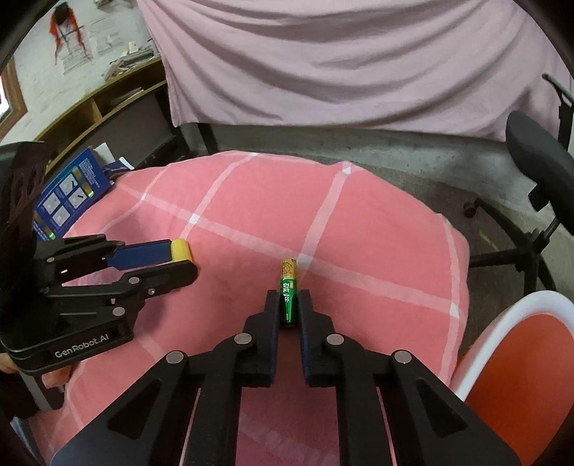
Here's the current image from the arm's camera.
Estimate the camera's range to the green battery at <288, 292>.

118 millimeters

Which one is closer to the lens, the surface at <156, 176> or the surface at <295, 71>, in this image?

The surface at <156, 176>

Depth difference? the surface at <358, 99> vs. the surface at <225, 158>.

433 millimeters

